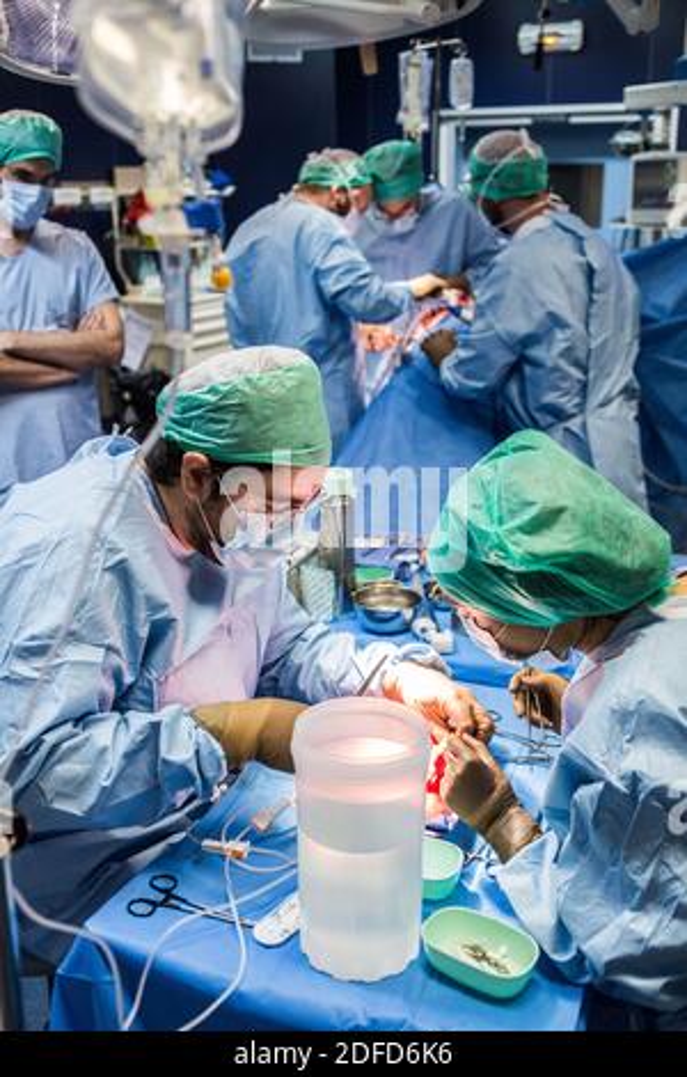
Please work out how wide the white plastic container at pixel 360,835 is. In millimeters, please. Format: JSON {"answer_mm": 114}
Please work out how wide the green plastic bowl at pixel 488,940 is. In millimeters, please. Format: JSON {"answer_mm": 71}
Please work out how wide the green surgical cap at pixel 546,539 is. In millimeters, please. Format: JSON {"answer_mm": 232}
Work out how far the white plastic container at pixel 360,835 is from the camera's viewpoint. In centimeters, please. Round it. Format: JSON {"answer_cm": 135}
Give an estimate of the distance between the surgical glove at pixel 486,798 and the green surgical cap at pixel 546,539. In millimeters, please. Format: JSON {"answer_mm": 286}
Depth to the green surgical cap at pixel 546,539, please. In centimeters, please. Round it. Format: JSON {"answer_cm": 144}
